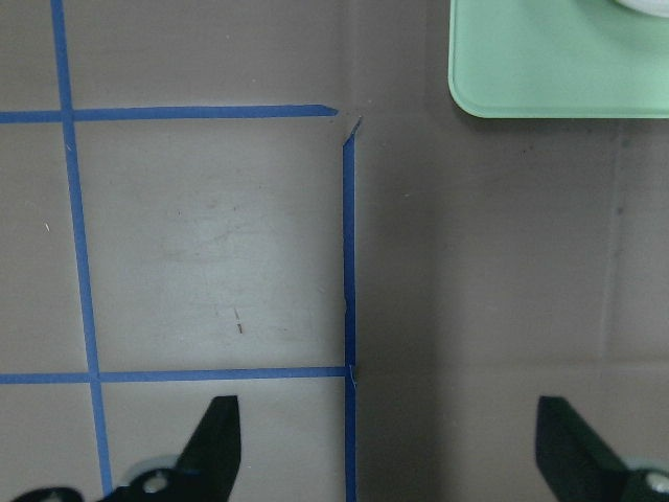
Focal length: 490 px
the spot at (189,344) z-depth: 45.8 centimeters
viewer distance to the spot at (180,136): 42.2 centimeters
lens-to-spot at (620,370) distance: 47.1 centimeters
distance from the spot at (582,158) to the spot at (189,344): 39.5 centimeters
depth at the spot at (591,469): 10.6 centimeters
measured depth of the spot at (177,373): 46.3 centimeters
